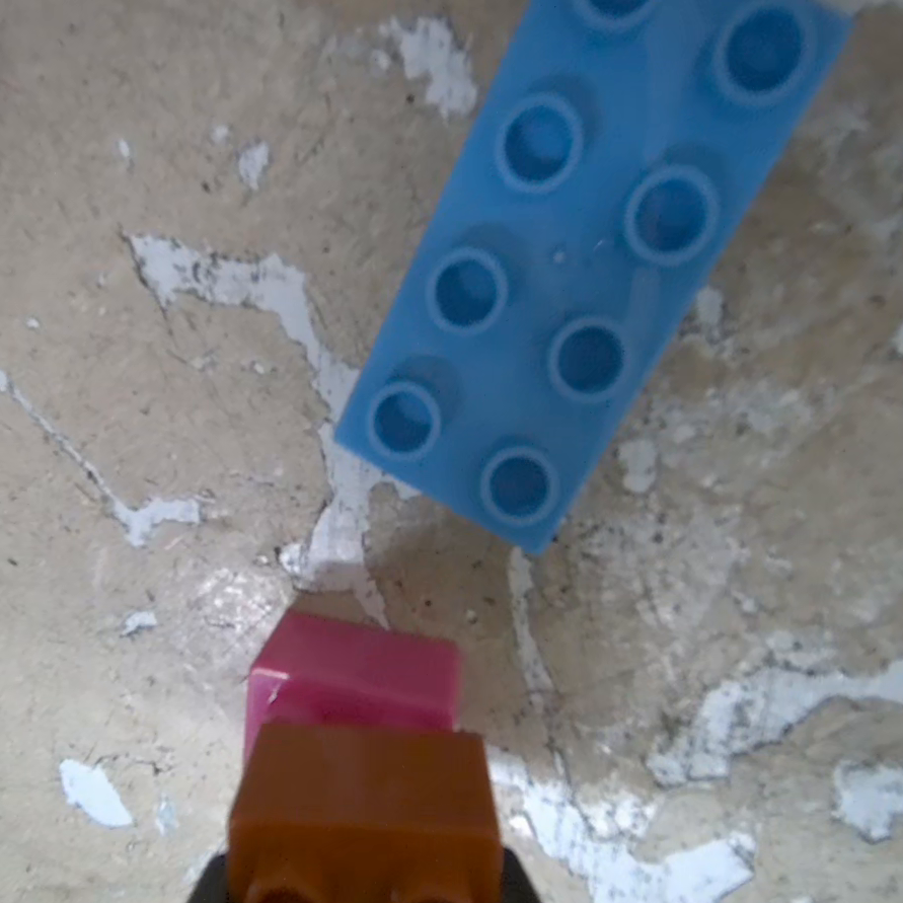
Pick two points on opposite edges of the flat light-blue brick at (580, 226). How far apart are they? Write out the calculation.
Actual size ≈ 3.1 cm
Edges: (457, 161), (700, 289)
Size in the image = √((700 - 457)² + (289 - 161)²) = 275 px
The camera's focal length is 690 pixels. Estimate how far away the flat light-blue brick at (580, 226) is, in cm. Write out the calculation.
Distance from the camera = focal length × actual size / size in the image = 690 × 3.1 / 275 = 7.8 cm
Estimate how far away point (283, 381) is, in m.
0.11
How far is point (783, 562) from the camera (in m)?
0.10
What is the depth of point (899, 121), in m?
0.09
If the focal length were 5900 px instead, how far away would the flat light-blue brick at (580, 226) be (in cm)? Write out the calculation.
Distance from the camera = focal length × actual size / size in the image = 5900 × 3.1 / 275 = 66.5 cm
